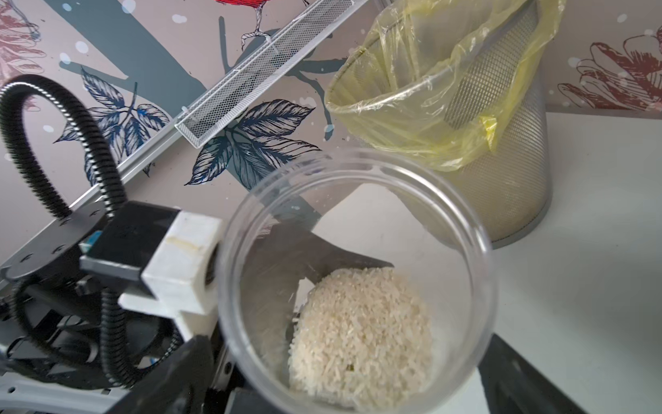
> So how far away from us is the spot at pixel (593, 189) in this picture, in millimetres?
360 mm.
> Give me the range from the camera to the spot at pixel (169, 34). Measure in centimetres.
51.4 cm.
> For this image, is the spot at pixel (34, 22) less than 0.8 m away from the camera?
Yes.
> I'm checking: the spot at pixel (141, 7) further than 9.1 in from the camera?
Yes.
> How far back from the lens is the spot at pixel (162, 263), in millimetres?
106 mm.
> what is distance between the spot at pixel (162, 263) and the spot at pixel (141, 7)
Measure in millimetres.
590 mm.
